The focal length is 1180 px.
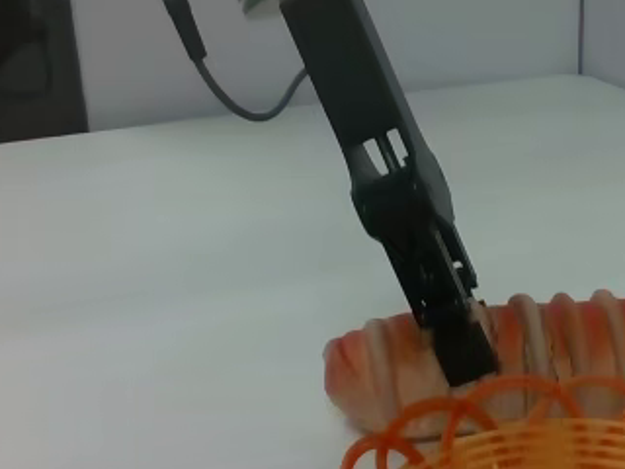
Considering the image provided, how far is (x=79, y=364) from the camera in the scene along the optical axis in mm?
525

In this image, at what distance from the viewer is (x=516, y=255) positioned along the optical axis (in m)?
0.609

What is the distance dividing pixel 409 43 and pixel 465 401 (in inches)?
24.03

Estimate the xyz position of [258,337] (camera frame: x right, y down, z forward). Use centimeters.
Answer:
(-2.4, 4.6, 53.6)

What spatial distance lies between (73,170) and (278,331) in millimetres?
323

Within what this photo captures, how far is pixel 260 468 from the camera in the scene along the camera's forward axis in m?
0.428

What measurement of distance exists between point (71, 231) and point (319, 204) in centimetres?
14.4

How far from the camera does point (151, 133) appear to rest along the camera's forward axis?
905 mm

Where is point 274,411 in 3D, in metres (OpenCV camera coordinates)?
(-0.015, 0.069, 0.468)

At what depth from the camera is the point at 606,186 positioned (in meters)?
0.709

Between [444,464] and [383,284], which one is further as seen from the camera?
[383,284]

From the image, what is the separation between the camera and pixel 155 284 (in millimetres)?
609

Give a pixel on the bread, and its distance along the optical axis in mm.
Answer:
(532, 356), 414 mm

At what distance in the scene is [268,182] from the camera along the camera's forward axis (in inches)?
30.13

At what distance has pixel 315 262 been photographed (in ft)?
2.035

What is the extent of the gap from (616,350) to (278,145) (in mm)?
471

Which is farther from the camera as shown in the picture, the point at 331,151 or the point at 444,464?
the point at 331,151

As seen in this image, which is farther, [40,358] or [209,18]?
[209,18]
